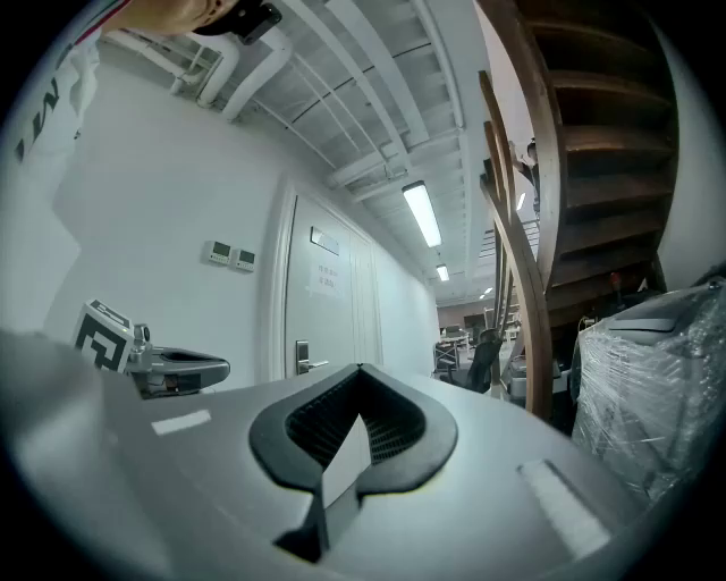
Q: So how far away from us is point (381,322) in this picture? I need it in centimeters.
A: Point (381,322) sits about 160.9 centimeters away.
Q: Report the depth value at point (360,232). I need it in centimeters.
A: Estimated at 155.5 centimeters.
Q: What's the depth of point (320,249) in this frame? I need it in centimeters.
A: Approximately 105.9 centimeters.
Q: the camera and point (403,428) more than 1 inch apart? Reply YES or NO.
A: YES
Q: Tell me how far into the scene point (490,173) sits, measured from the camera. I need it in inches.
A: 40.9 inches from the camera.
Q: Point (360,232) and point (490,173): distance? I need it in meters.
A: Estimated: 1.241 meters.
